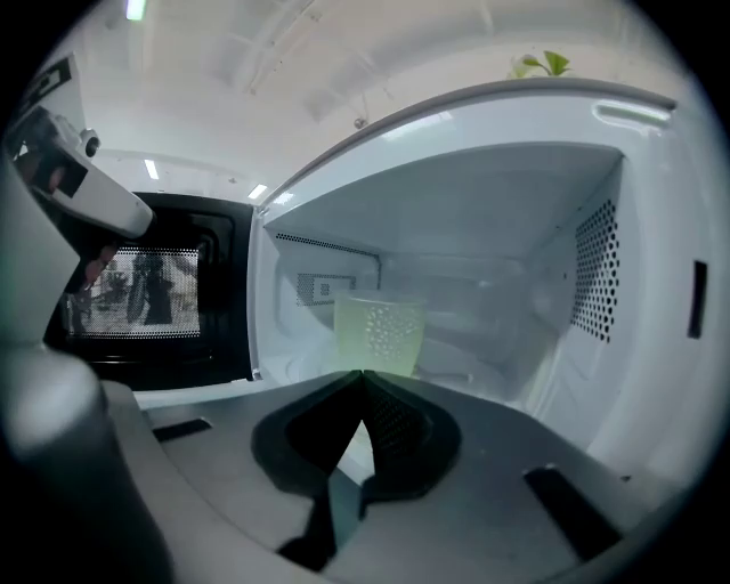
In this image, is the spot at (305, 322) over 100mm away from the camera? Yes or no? yes
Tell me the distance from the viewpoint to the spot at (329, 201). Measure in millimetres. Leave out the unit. 118
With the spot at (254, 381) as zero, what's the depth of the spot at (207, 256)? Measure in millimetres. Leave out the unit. -49
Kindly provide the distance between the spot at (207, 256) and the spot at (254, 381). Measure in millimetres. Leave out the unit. 184
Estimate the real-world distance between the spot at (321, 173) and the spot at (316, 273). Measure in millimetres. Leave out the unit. 198
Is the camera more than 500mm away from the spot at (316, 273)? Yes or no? no
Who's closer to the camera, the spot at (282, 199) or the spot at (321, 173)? spot at (321, 173)
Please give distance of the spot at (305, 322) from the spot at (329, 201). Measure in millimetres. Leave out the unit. 211
